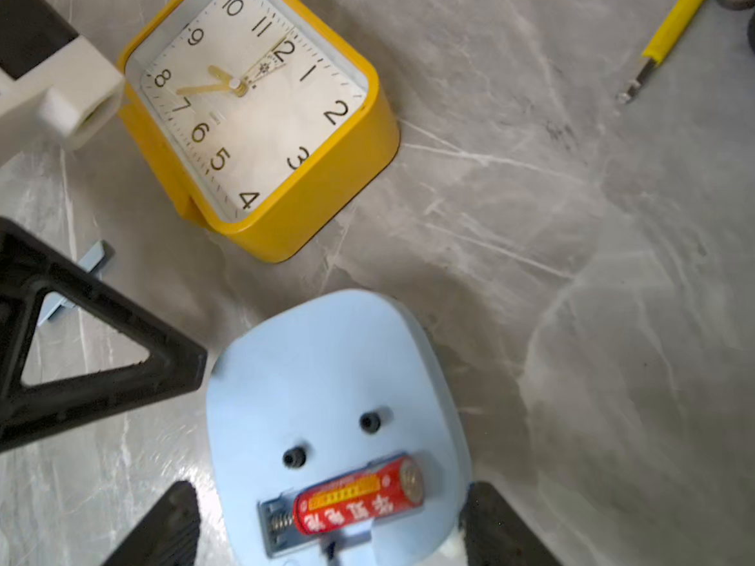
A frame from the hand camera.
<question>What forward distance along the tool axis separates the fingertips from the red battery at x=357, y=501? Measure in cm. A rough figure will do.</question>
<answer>About 3cm</answer>
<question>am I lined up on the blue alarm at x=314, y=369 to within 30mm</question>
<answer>Yes</answer>
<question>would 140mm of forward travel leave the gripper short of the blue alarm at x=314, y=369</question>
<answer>No</answer>
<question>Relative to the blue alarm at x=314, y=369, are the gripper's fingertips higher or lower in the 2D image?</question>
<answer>Lower</answer>
